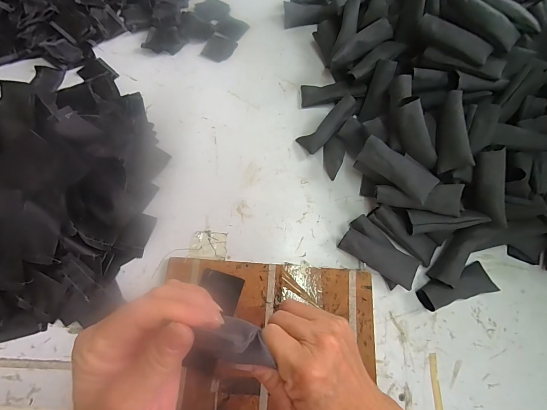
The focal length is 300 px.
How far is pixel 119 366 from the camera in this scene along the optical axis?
0.523 ft

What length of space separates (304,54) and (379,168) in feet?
0.922

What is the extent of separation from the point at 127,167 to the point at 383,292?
0.403m

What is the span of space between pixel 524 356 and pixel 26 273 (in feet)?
2.068

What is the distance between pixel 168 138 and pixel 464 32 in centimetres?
45.0

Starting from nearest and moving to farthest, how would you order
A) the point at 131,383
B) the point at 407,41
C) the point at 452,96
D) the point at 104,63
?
the point at 131,383 → the point at 452,96 → the point at 407,41 → the point at 104,63

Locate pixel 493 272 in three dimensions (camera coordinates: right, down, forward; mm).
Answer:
(311, 95, 423)

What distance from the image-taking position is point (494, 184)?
1.253 ft

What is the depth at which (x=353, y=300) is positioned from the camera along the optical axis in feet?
1.282

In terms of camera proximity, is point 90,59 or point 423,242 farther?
point 90,59

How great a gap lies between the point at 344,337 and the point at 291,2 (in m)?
0.601

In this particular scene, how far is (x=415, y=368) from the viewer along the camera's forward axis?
0.380 meters

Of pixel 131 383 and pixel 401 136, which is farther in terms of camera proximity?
pixel 401 136

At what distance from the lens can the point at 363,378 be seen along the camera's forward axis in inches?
8.52

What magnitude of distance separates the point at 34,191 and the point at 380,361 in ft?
1.529

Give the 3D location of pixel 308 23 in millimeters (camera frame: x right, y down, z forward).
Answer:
(67, -345, 566)

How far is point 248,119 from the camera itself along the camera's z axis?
0.499 m

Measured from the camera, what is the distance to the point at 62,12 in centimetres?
51.3

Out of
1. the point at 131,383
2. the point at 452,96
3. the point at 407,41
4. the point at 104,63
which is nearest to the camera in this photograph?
the point at 131,383

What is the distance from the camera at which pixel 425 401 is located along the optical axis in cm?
36.6

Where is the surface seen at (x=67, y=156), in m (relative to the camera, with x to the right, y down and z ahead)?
(-0.245, -0.058, 0.354)

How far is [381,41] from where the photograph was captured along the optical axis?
1.539 ft

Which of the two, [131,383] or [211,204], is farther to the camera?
[211,204]
